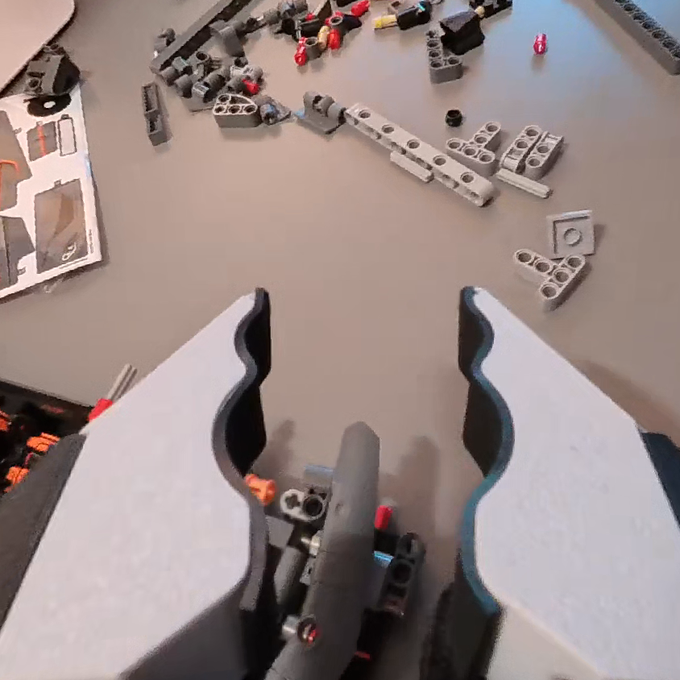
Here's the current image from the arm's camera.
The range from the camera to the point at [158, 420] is 9.6 centimeters.
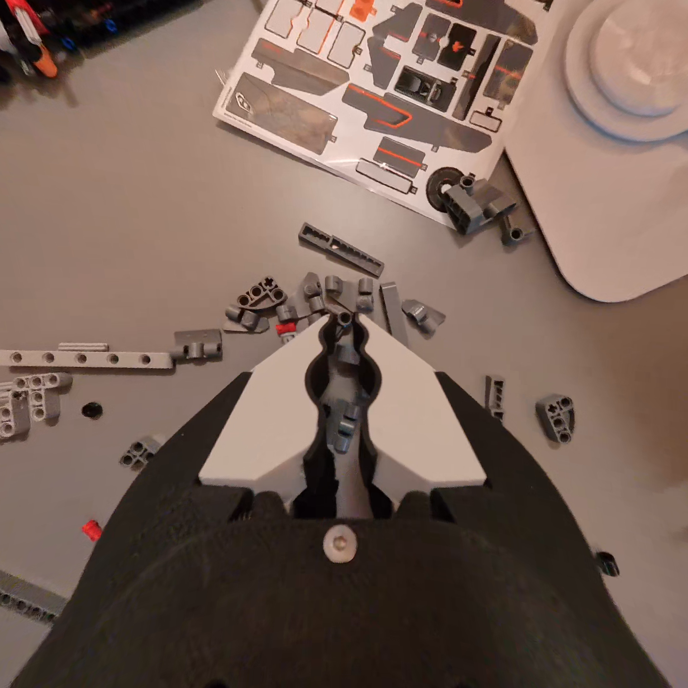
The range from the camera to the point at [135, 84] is 16.0 centimeters.
